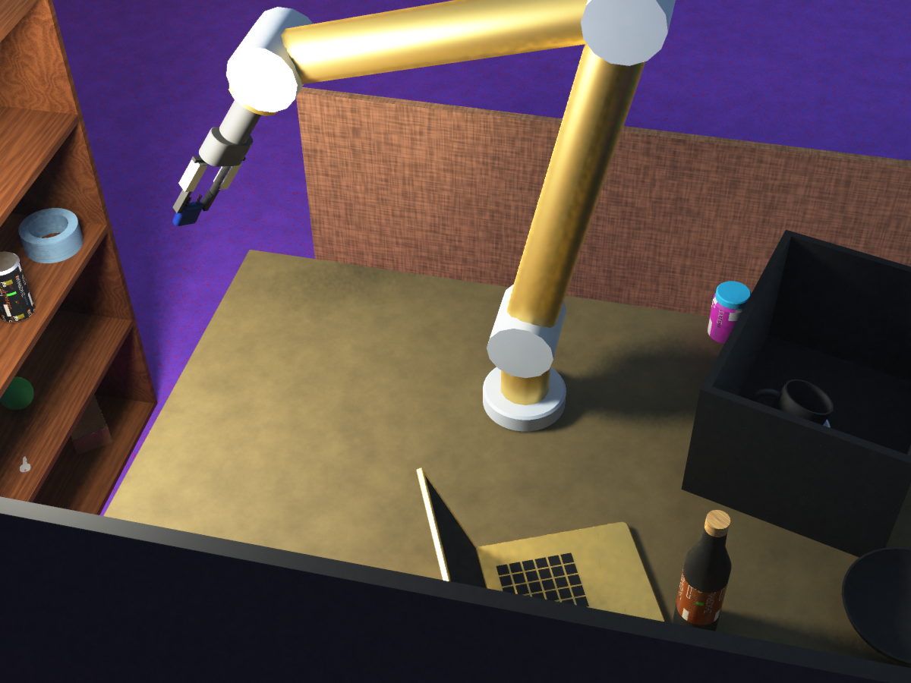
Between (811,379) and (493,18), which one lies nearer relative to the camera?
(493,18)

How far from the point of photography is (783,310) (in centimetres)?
204.2

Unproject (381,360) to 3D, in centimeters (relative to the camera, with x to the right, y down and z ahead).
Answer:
(-12.5, 3.3, 206.0)

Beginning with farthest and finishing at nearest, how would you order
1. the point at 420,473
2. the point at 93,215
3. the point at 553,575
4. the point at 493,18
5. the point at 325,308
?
the point at 93,215 > the point at 325,308 > the point at 553,575 > the point at 420,473 > the point at 493,18

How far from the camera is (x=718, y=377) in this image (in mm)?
1732

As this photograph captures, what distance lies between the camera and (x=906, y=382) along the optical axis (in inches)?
79.04

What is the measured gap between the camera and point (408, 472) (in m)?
1.884

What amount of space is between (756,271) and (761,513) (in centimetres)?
79.7

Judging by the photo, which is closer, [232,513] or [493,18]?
[493,18]

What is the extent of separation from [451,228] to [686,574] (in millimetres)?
1172

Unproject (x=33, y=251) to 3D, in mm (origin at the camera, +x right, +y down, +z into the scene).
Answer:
(-817, -174, 2356)

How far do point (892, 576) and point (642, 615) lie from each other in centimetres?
36.3

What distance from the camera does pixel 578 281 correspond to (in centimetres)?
260.1

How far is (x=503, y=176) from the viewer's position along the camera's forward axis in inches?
96.70

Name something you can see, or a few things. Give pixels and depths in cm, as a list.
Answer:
- jar (726, 309): 202.5 cm

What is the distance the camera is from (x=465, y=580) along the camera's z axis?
5.207 feet

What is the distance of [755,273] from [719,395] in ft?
2.792

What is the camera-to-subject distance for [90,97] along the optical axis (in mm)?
3777
